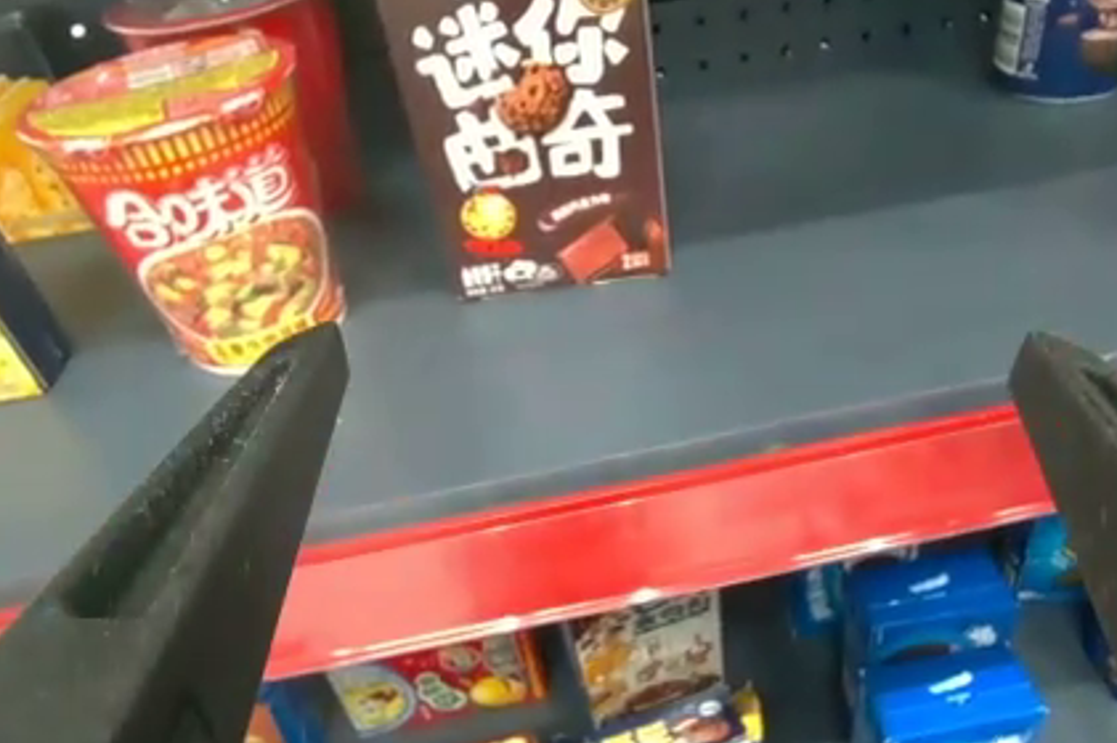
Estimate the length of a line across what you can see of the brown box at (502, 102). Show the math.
Real span ≈ 8.7 cm
Endpoints: (407, 111), (653, 89)
Span in pixels = √((653 - 407)² + (111 - 89)²) = 247 px
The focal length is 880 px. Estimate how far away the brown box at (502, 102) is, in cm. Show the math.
Distance from the camera = focal length × real span / span in pixels = 880 × 8.7 / 247 = 31.0 cm
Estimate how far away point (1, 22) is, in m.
0.393
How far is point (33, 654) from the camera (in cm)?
7.2
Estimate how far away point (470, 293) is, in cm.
35.6
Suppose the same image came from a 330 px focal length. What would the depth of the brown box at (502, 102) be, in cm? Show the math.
Distance from the camera = focal length × real span / span in pixels = 330 × 8.7 / 247 = 11.6 cm
